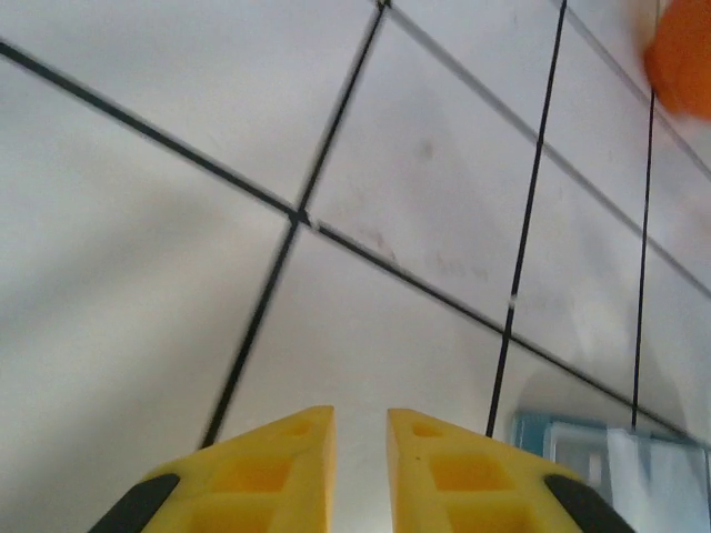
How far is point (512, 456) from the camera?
0.07 meters

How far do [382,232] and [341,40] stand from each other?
0.07 m

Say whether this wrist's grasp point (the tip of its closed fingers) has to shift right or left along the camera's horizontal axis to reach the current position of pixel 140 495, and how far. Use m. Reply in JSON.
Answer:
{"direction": "left", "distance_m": 0.030}

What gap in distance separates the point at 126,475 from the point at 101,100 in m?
0.09

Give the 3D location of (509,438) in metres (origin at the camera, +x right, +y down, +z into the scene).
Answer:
(0.060, 0.065, 0.168)

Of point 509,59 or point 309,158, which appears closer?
point 309,158

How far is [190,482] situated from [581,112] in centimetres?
25.9

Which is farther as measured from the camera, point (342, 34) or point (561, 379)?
point (561, 379)

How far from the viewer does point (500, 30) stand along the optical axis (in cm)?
21.1

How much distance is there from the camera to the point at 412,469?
6.5 cm

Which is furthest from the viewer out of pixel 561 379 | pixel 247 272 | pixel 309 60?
pixel 561 379

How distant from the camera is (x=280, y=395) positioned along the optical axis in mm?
123

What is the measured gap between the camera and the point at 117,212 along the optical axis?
0.11 m

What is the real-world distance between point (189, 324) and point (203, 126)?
5.6 cm

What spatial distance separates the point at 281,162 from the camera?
0.14 m

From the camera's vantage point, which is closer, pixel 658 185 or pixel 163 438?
pixel 163 438

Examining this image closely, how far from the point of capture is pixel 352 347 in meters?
0.14

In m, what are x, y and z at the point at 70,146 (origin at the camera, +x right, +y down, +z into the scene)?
(-0.069, -0.030, 0.105)

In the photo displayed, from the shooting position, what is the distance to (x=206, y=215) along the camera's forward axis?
0.394 ft

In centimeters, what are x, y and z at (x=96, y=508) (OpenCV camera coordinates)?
(-5.7, 5.3, 9.6)

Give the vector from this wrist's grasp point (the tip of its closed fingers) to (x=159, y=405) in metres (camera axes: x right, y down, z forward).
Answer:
(-0.049, -0.001, 0.013)

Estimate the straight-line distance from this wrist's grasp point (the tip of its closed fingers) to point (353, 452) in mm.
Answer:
44

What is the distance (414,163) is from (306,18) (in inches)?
2.48

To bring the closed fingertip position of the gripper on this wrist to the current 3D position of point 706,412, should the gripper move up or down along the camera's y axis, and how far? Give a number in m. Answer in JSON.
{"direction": "down", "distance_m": 0.051}

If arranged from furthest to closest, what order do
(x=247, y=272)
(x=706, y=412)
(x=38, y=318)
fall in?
(x=706, y=412) > (x=247, y=272) > (x=38, y=318)

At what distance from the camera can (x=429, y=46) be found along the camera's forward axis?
7.14 inches

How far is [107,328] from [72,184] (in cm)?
3.5
